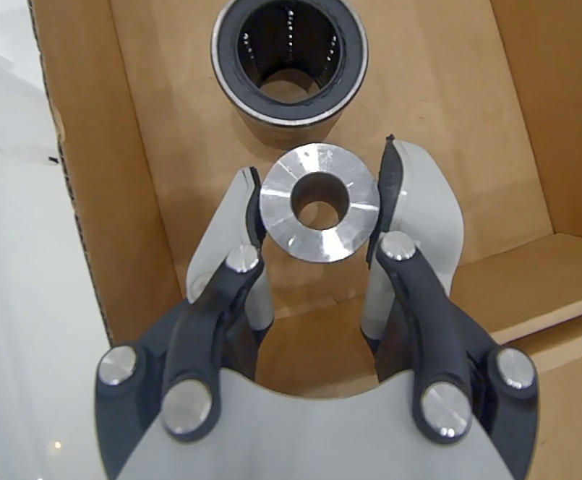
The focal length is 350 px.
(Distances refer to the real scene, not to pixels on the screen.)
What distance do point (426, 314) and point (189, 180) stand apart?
0.138 meters

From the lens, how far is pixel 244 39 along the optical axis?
0.107m

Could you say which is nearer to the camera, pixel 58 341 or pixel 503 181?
pixel 503 181

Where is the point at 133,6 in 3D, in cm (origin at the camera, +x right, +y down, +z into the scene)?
(-8.2, -11.7, 16.3)

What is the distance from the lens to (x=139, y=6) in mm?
163

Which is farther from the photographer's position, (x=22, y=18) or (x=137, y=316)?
(x=22, y=18)

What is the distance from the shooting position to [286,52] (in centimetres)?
13.8

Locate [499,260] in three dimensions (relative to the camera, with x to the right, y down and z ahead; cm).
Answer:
(10.6, 1.2, 17.1)

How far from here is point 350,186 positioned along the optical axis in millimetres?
109

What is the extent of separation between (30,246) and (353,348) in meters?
0.167

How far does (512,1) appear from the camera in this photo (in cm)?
14.2

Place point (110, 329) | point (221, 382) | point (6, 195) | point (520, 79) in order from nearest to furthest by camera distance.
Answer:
1. point (221, 382)
2. point (110, 329)
3. point (520, 79)
4. point (6, 195)

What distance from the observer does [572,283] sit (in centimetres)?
12.8

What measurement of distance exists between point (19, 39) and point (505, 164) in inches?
10.50

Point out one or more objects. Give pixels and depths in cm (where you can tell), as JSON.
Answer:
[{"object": "black cylindrical bearing", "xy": [289, 56], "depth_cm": 14.2}, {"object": "silver metal ring", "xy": [320, 213]}]

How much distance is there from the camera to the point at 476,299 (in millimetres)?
143

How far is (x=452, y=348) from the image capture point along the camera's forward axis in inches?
2.70

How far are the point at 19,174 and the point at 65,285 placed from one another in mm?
61
